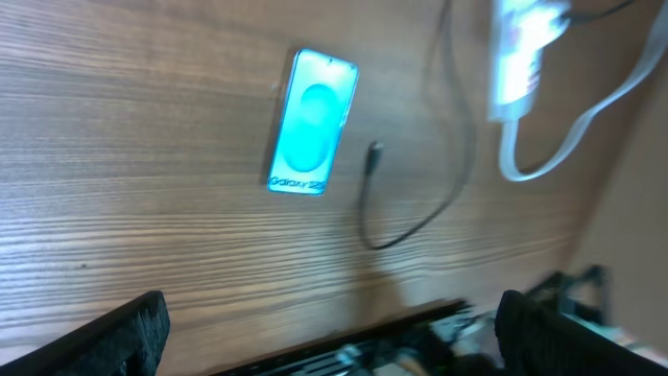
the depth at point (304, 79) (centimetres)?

34.2 centimetres

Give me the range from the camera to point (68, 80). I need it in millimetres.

254 millimetres

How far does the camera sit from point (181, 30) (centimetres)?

27.9 centimetres

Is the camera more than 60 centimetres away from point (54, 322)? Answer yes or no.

no

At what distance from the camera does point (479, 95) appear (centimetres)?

48.4 centimetres

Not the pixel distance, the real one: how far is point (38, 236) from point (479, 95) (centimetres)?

52.9 centimetres

